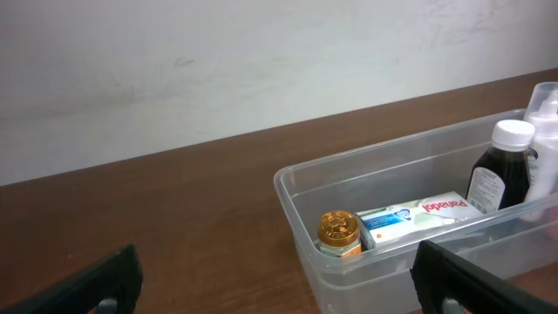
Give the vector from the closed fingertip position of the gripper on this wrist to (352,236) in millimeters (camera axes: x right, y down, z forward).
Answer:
(68, 40, 170)

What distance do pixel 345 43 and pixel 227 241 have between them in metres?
0.468

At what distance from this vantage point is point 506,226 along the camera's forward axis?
22.1cm

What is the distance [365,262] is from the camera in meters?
0.192

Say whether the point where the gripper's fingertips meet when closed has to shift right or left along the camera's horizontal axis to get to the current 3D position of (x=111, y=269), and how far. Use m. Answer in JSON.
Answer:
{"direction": "left", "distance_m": 0.047}

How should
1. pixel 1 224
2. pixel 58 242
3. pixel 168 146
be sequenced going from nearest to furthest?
pixel 58 242
pixel 1 224
pixel 168 146

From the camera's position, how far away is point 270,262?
1.029 feet

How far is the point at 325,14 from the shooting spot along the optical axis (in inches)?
22.07

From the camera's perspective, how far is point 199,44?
0.539 m

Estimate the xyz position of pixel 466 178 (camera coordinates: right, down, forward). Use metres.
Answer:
(0.235, 0.026, 0.356)

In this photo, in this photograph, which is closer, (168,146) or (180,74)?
(180,74)

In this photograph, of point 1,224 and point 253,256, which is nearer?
point 253,256

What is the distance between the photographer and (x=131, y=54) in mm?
523

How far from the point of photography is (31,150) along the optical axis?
559mm

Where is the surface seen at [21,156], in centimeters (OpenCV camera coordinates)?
(-51.9, -0.2, 56.0)

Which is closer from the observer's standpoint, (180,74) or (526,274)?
(526,274)

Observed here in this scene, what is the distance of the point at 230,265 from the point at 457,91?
26.69 inches

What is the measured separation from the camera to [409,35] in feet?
2.016

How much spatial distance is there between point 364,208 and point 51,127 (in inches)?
23.62

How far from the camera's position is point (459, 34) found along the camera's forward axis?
2.094 feet

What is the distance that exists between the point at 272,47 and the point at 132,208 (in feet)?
1.280

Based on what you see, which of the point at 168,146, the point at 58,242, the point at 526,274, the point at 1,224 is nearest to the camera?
the point at 526,274

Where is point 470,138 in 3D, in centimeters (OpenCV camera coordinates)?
(22.2, -2.3, 33.0)

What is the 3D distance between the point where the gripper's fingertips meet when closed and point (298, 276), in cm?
21.9

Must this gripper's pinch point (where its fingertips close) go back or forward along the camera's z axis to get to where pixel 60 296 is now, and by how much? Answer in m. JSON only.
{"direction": "back", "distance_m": 0.033}

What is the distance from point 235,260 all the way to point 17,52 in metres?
0.531

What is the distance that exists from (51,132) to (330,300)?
24.20 inches
